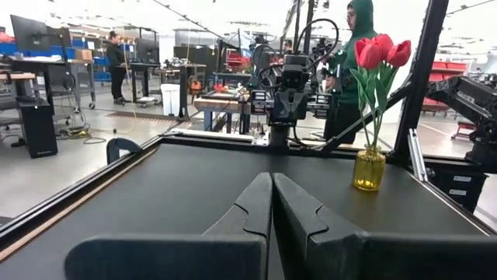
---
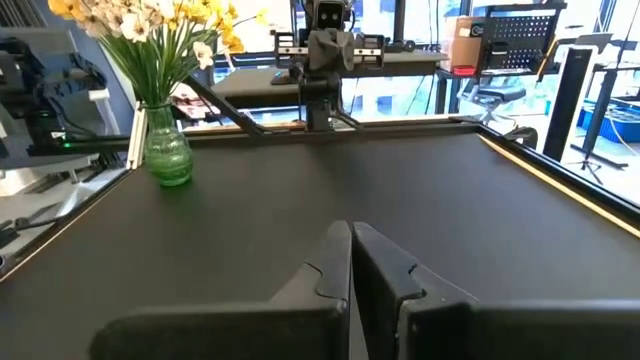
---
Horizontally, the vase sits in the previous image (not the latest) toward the right.
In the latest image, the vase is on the left.
